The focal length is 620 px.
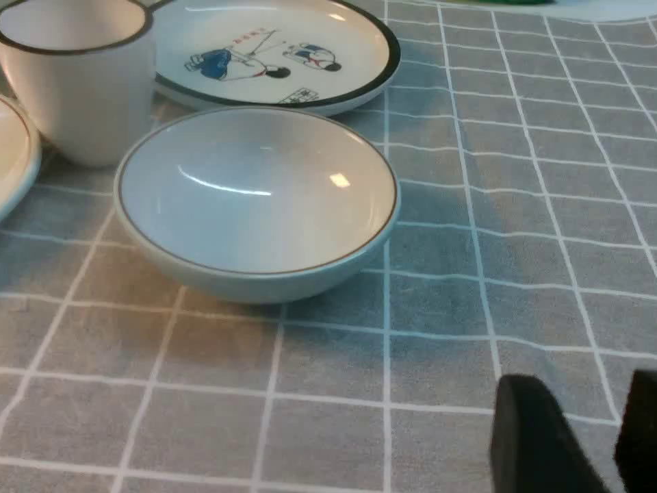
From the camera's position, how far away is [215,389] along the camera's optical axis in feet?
0.82

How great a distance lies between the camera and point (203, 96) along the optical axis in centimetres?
38.4

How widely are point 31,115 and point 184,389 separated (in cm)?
17.9

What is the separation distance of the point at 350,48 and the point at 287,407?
0.30 metres

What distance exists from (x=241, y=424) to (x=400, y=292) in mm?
100

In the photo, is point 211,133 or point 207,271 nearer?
point 207,271

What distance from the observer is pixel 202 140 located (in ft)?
1.05

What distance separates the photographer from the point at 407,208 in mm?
343

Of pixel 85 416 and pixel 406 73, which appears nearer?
pixel 85 416

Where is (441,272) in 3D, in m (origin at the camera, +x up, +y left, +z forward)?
(-0.013, -0.056, 0.308)

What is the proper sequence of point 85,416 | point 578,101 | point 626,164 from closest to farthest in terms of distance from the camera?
1. point 85,416
2. point 626,164
3. point 578,101

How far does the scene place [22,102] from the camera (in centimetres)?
32.9

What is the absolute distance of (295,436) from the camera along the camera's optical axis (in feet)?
0.78

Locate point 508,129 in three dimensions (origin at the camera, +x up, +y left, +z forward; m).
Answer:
(0.078, -0.120, 0.410)

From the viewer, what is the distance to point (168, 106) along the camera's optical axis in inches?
15.79

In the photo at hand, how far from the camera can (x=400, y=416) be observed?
24.7 centimetres

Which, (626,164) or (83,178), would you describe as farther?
(626,164)

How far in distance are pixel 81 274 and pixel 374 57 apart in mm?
256

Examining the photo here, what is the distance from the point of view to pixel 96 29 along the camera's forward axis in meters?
0.34

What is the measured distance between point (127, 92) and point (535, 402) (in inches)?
11.22

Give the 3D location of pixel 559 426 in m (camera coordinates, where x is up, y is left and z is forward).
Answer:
(-0.026, -0.033, 0.088)

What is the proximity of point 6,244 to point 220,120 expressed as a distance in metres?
0.12

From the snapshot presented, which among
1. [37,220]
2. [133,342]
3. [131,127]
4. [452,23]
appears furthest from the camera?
[452,23]
